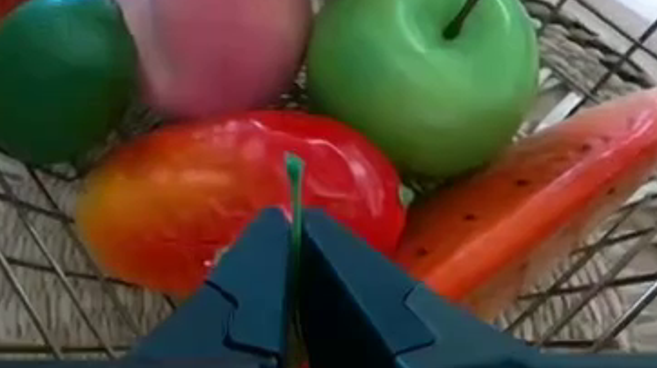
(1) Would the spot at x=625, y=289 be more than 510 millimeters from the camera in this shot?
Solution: no
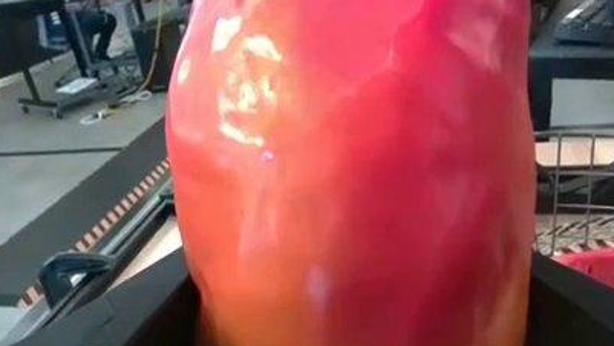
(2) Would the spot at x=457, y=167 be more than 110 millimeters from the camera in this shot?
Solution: no
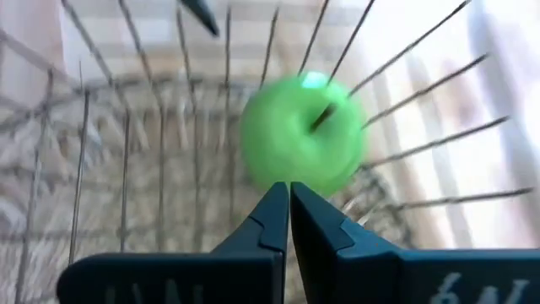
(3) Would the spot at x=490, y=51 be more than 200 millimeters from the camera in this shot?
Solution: yes
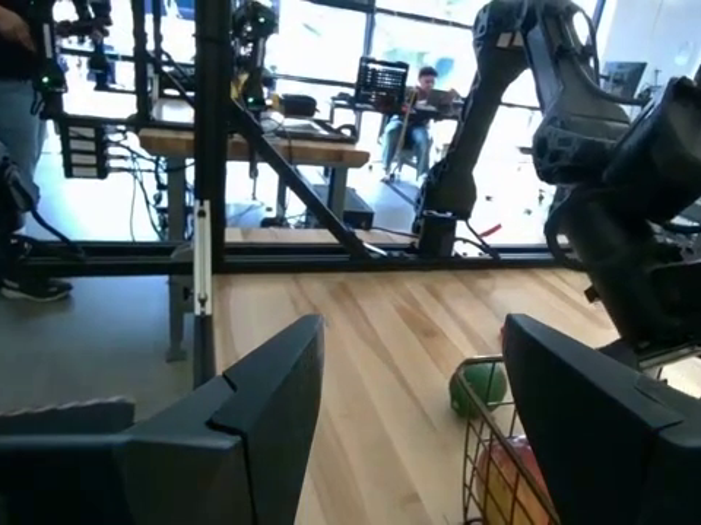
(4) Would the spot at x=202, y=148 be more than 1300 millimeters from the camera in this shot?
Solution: no
